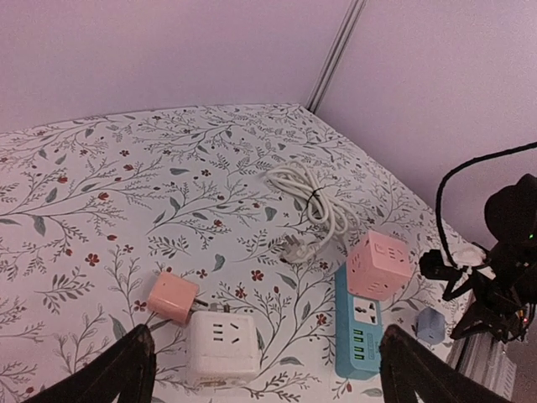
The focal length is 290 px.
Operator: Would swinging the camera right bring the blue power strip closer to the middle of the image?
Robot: yes
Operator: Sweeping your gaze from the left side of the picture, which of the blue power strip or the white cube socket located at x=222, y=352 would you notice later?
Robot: the blue power strip
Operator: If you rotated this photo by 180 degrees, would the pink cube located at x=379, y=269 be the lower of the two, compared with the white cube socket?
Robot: yes
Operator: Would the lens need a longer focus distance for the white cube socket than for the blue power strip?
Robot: no
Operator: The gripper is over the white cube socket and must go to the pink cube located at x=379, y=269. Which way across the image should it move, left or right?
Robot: right
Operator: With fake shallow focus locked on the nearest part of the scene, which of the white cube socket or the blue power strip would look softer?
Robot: the blue power strip
